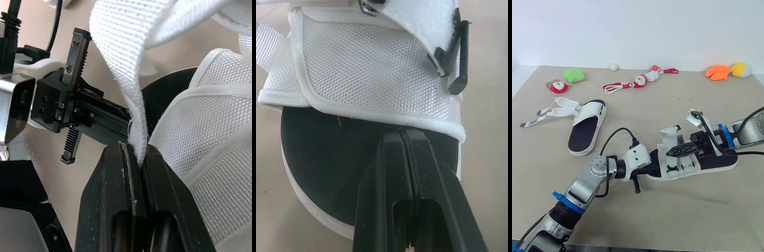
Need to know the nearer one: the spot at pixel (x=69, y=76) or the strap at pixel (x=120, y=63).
The strap at pixel (x=120, y=63).
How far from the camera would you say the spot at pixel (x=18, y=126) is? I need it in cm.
Roughly 14.0 centimeters.
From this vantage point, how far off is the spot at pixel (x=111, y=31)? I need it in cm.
Roughly 6.5 centimeters.
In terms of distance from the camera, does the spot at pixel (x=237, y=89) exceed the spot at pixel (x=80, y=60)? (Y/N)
N.
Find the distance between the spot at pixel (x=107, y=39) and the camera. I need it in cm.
Roughly 6.6 centimeters.
